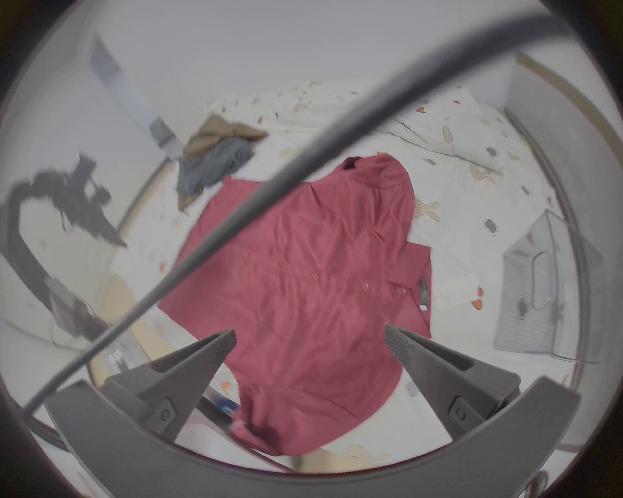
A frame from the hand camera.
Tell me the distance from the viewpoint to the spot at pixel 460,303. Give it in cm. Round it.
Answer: 23 cm
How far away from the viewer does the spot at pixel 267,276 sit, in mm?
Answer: 346 mm
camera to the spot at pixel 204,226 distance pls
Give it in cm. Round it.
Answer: 47 cm
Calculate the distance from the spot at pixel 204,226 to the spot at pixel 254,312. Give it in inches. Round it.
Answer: 13 in
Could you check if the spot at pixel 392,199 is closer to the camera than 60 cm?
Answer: Yes
